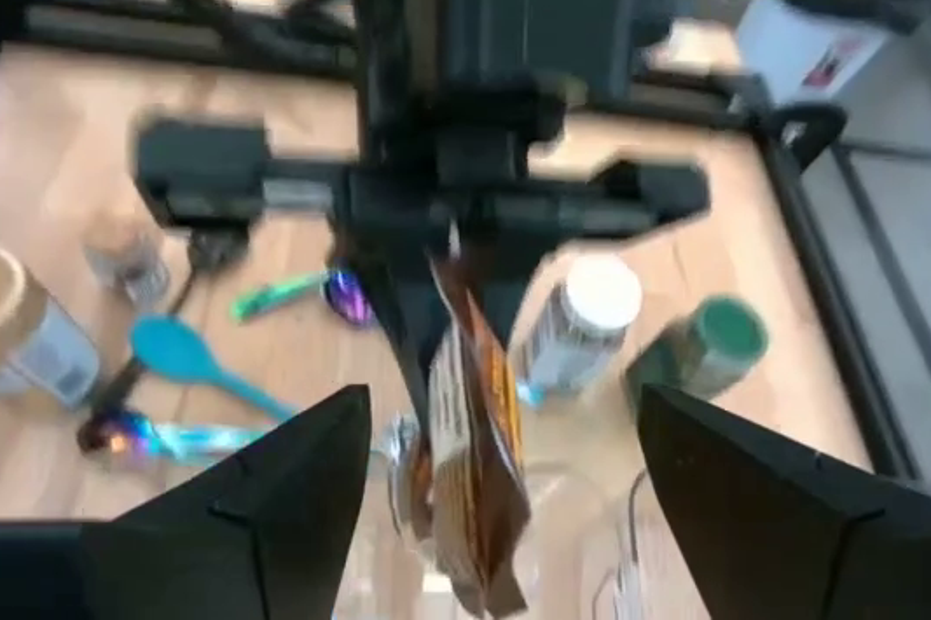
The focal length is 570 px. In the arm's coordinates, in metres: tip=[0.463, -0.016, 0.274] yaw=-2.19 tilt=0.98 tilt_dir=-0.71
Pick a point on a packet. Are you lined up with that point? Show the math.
Packet: pixel (472, 427)
Where the gripper would land, going straight down: (481, 448)
Gap right in the image ≈ -0.001 m
Gap up in the image ≈ 0.005 m
Image right, in the arm's axes = (cos(yaw), sin(yaw)) = (cos(-2.19), sin(-2.19)) = (-0.580, -0.814)
Image up, in the arm's axes = (-sin(yaw), cos(yaw)) = (0.814, -0.580)
Move = gap right × image right + gap up × image up = -0.001 × (-0.580, -0.814) + 0.005 × (0.814, -0.580) = (0.005, -0.002) m
New position = tip + move = (0.463, -0.016) + (0.005, -0.002) = (0.468, -0.018) m
Distance to move = √(0.005² + (-0.002)²) = 0.005 m
Lined up (within 0.02 m)? 0.005 < 0.02, so yes
